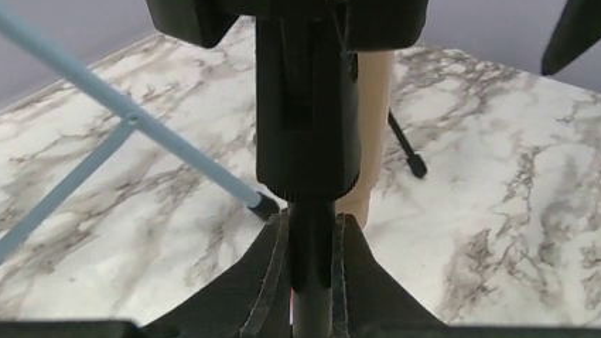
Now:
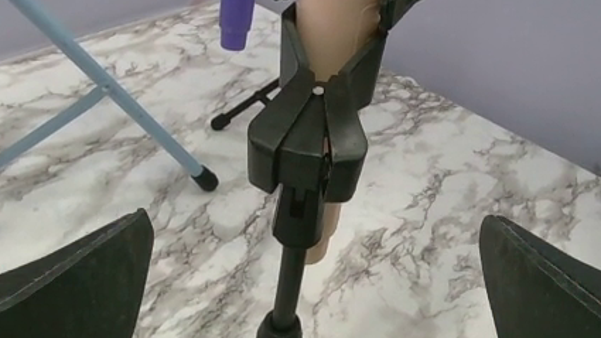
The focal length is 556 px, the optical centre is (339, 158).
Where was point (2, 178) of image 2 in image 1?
[26, 249]
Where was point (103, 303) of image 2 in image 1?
on the gripper
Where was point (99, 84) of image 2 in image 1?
[124, 116]
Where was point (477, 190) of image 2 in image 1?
[575, 164]
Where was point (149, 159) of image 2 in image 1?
[192, 194]
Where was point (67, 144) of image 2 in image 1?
[94, 194]
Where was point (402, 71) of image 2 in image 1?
[446, 43]
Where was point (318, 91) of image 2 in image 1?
moved
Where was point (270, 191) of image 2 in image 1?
moved
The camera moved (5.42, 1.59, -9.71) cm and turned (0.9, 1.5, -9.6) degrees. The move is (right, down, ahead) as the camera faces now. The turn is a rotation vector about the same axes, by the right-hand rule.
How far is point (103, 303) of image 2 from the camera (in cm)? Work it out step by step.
Same point in image 1: it moves with the camera, so can't triangulate
Depth ≈ 12.0 cm
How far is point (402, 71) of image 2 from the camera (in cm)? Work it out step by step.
Same point in image 1: (446, 43)
Lens distortion: small
Corrected for the turn = (446, 43) rotated by (-0.9, -1.5, 9.6) degrees = (448, 71)
Disparity in x = 448 - 402 = 46 px
Pixels from centre = 448 - 339 = 109 px
Depth = (focal length · move right - pixels from centre · move ahead) / disparity = (556 · 5.42 - 109 · (-9.71)) / 46 = (3013.52 - (-1058.39)) / 46 = 4071.91 / 46 = 88.5 cm
